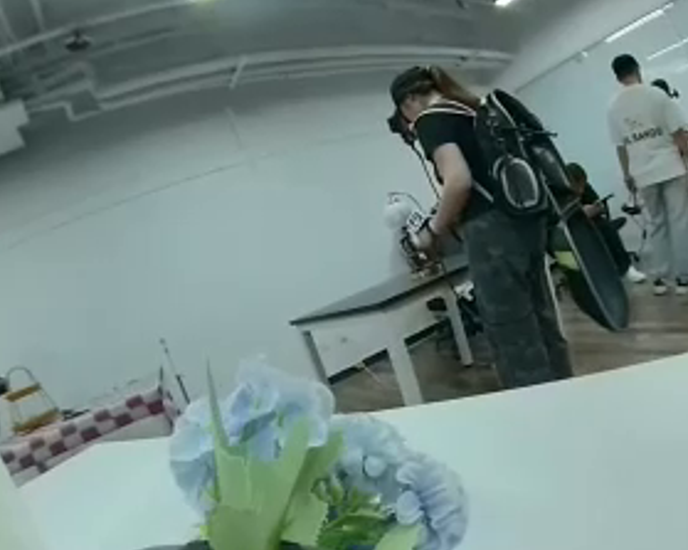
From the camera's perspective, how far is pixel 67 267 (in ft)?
7.869

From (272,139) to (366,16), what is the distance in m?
1.964

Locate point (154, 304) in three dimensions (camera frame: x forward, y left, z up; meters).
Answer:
(2.700, 1.497, -0.199)

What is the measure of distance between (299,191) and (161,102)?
4.853 feet

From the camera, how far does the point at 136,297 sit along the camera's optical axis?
2640mm

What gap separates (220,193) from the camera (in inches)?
122.55

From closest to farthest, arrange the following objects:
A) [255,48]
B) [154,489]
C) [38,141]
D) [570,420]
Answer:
[570,420], [154,489], [38,141], [255,48]

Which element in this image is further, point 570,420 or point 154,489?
point 154,489

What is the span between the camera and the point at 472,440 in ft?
1.106

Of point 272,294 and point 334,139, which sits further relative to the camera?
point 334,139

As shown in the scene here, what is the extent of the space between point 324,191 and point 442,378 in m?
2.006

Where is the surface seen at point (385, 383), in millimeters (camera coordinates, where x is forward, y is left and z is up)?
(2892, -350, -837)

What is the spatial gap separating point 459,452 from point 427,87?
4.492 ft

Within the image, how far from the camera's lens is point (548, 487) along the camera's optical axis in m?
0.239

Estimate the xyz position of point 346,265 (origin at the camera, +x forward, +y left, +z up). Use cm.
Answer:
(358.2, -2.7, 9.4)

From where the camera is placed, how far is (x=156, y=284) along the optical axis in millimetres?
2733

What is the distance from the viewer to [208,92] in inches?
126.49

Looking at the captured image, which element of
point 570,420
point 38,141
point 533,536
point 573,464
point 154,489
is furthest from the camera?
point 38,141

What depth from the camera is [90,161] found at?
102.76 inches

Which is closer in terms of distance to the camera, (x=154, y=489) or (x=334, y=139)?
(x=154, y=489)

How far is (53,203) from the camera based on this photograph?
94.87 inches

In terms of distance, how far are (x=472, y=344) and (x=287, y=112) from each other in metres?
2.658

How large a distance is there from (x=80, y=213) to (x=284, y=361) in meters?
2.144
